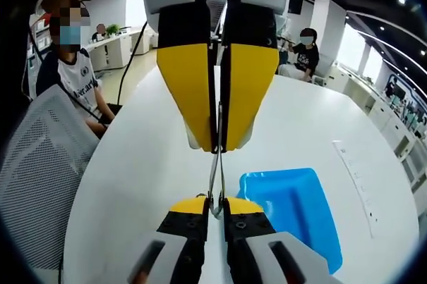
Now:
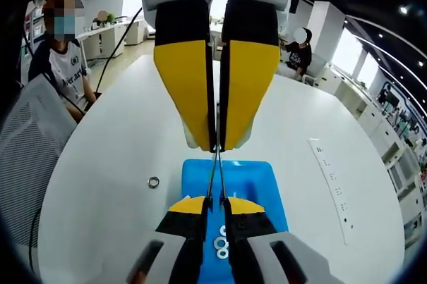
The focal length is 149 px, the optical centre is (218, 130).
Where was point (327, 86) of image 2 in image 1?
[336, 84]
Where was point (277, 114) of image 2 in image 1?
[303, 119]
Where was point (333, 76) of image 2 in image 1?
[340, 74]
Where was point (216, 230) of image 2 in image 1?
hidden
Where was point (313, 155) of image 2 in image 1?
[338, 156]
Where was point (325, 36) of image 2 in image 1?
[329, 34]
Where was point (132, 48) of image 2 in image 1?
[139, 58]
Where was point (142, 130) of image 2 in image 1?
[178, 144]
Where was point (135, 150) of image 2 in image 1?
[175, 166]
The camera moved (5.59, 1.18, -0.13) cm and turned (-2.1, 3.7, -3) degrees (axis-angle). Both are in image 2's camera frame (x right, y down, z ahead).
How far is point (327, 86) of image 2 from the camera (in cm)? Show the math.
In image 1: (336, 84)
Lens distortion: too large to triangulate
Estimated depth ≈ 239.9 cm
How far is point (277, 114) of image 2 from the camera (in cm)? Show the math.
In image 1: (303, 119)
Lens distortion: too large to triangulate
Estimated depth ≈ 39.9 cm
